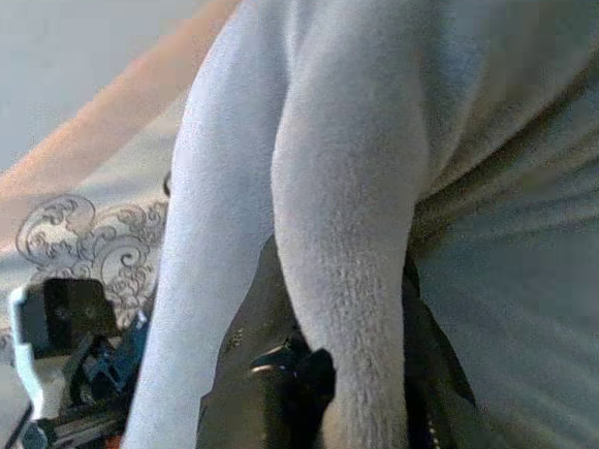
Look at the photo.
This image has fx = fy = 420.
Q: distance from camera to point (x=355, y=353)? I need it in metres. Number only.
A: 0.057
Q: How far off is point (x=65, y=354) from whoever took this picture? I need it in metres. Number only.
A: 0.222
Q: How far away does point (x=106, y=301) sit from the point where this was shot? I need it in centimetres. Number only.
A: 24.7
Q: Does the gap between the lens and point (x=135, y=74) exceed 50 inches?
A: No.
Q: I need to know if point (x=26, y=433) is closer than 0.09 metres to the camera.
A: No.
